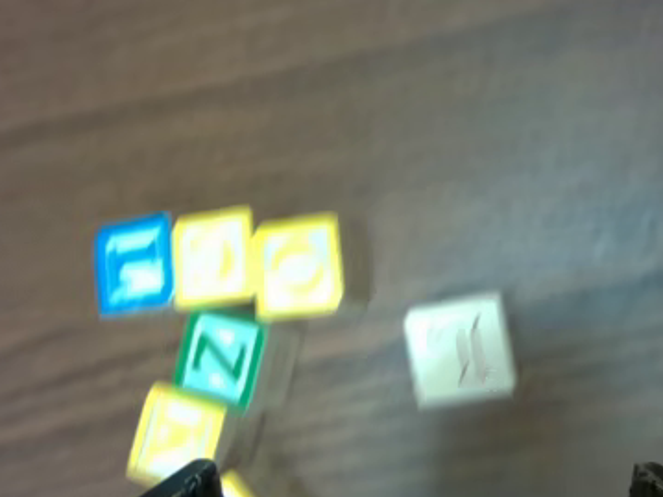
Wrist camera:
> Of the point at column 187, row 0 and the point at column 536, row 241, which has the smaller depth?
The point at column 536, row 241
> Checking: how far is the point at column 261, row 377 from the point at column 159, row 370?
6.2 centimetres
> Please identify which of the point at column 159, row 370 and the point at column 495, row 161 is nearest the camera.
The point at column 495, row 161
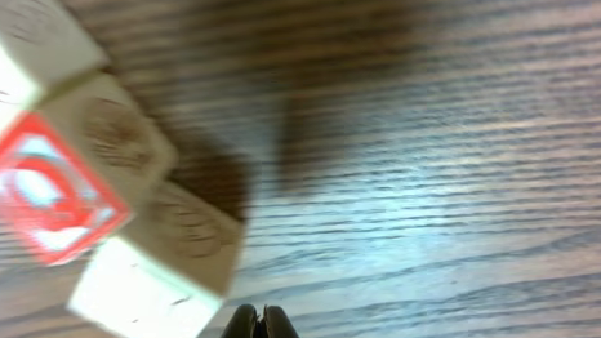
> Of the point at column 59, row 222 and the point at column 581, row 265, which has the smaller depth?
The point at column 59, row 222
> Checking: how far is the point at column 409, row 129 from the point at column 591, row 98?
3.9 centimetres
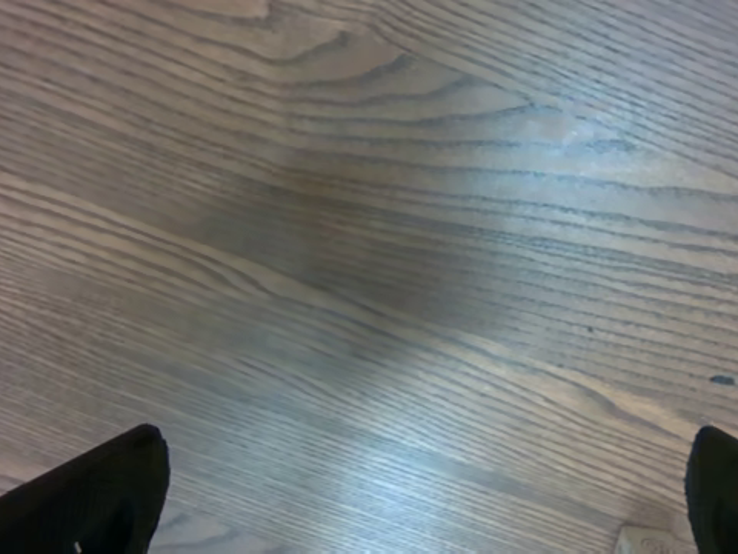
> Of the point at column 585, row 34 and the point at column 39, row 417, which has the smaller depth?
The point at column 585, row 34
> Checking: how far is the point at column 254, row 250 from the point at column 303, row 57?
9.8 centimetres
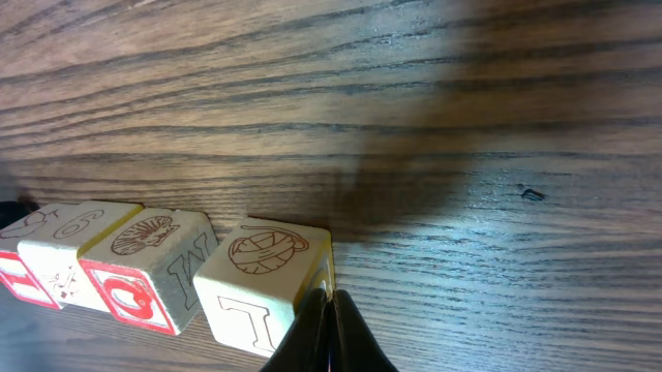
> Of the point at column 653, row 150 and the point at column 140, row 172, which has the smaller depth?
The point at column 653, row 150
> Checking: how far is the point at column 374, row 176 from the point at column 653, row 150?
5.8 centimetres
